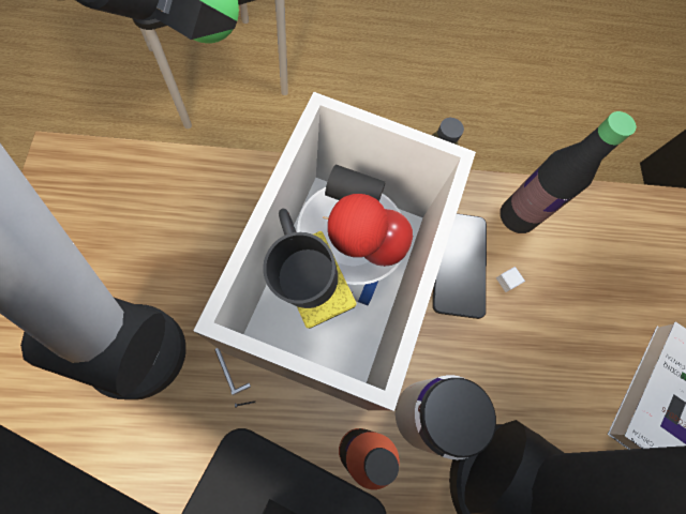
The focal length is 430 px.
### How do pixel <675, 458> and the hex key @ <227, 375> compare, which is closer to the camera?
Closer: pixel <675, 458>

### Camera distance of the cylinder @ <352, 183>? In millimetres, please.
498 mm.

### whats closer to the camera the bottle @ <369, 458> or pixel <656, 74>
Looks like the bottle @ <369, 458>.

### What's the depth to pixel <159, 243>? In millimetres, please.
606 mm from the camera.

